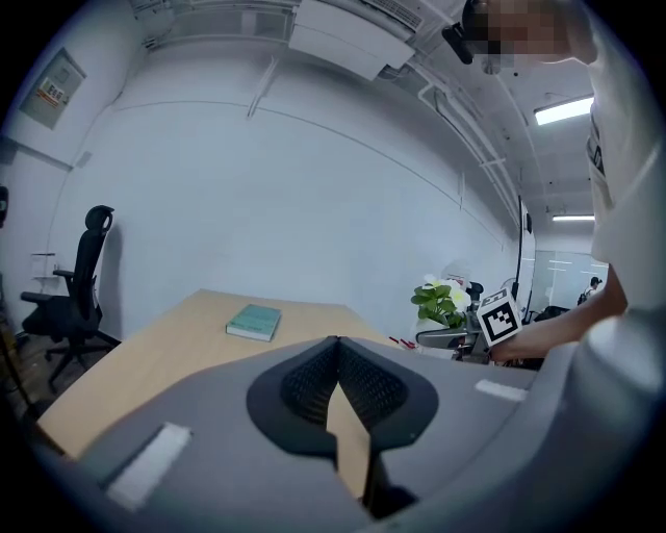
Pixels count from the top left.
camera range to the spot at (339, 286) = 1175 mm
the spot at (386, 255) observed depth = 1309 mm
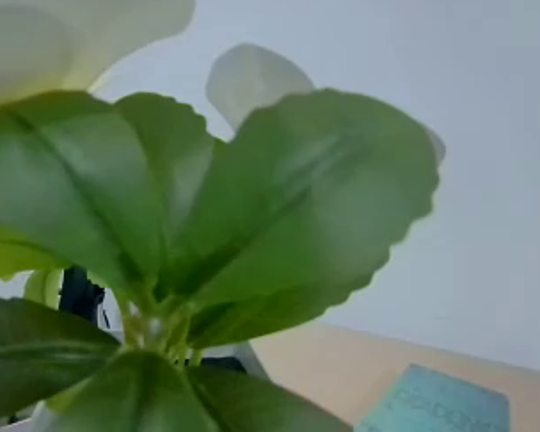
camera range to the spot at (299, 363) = 450 mm
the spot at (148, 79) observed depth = 1243 mm
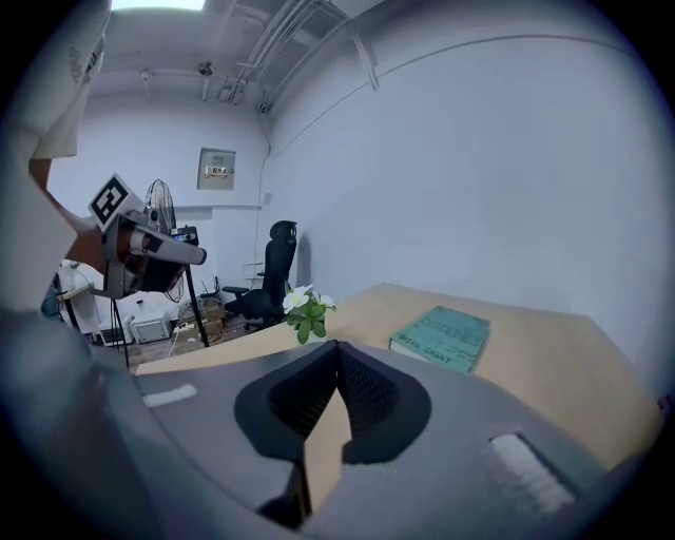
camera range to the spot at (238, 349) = 316 mm
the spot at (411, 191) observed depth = 707 mm
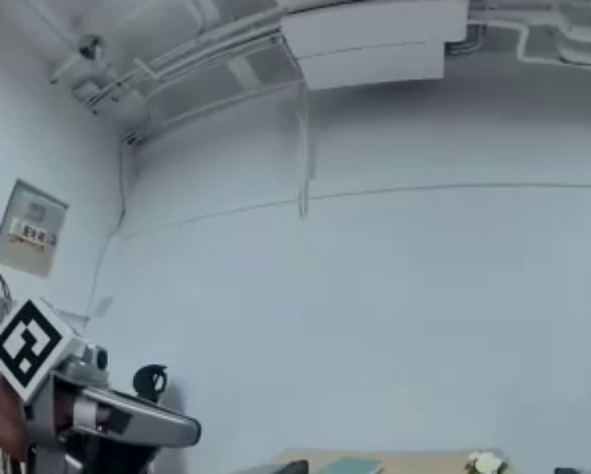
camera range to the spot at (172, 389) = 1776 mm
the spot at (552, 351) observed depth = 926 mm
